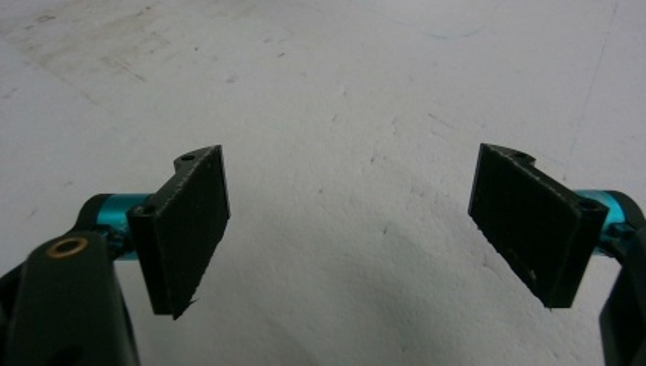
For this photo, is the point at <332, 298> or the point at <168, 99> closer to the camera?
the point at <332, 298>
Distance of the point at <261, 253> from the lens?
113 mm
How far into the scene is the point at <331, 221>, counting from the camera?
123 mm
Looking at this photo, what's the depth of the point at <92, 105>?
144 mm
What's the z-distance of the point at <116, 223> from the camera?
76 mm
